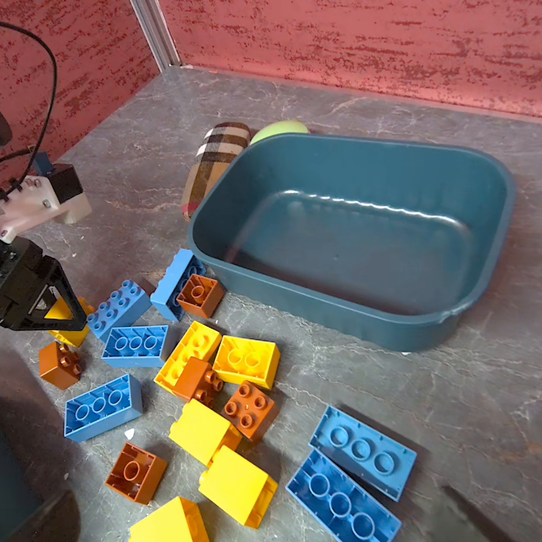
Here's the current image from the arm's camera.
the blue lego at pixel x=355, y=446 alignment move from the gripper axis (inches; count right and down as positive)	[3.0, 4.1]
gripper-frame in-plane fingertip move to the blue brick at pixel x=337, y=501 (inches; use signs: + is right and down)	[2.3, 4.7]
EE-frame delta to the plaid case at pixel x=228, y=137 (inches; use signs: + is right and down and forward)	[-0.7, -2.5, 16.8]
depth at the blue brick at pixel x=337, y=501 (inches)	9.0
